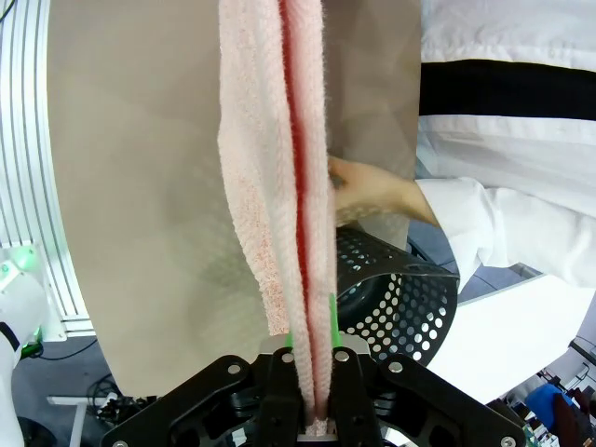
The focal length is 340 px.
Q1. does the point at [199, 355] sit further than 100 cm away from the lens
Return JSON.
A1. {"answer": false}

Q2. does the point at [493, 93] sit further than 70 cm away from the lens
Return JSON.
A2. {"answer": false}

Q3. does the point at [78, 188] sit further than 70 cm away from the lens
Return JSON.
A3. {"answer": false}

Q4. does the point at [115, 388] sit further than 70 cm away from the lens
Return JSON.
A4. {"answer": true}

Q5. does the point at [50, 386] sit further than 78 cm away from the lens
Return JSON.
A5. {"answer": true}

Q6. does the point at [170, 88] sit further than 60 cm away from the lens
Return JSON.
A6. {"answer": false}

Q7. Along the viewing direction, how far away is the point at [189, 41] in cm? Return JSON.
A7. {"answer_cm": 40}

